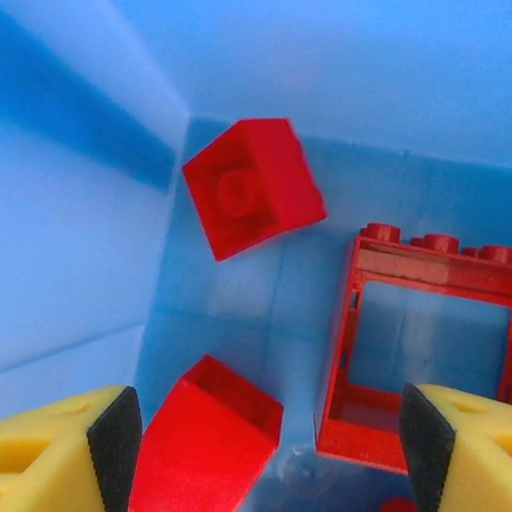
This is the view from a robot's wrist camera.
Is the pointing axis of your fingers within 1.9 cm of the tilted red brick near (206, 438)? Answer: nope
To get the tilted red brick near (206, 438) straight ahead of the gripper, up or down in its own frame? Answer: down
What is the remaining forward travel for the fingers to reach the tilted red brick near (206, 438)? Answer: 0.014 m
